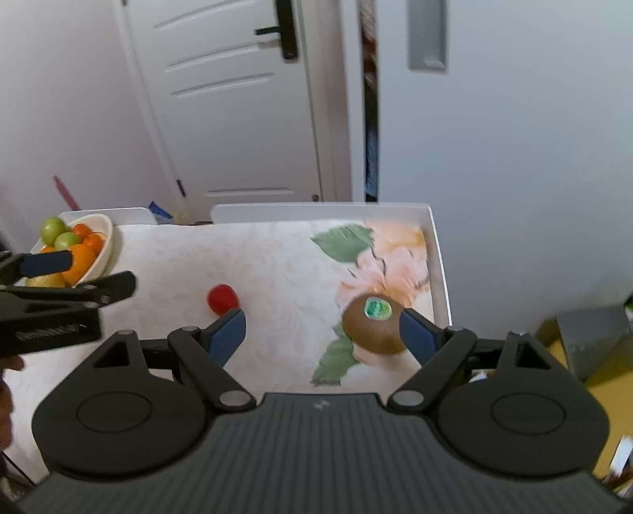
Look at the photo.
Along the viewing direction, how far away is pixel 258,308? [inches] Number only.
11.1

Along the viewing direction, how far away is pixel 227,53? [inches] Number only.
37.0

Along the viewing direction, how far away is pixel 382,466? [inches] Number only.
1.5

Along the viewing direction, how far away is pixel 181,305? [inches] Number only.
11.5

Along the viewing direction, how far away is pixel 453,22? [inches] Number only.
8.9

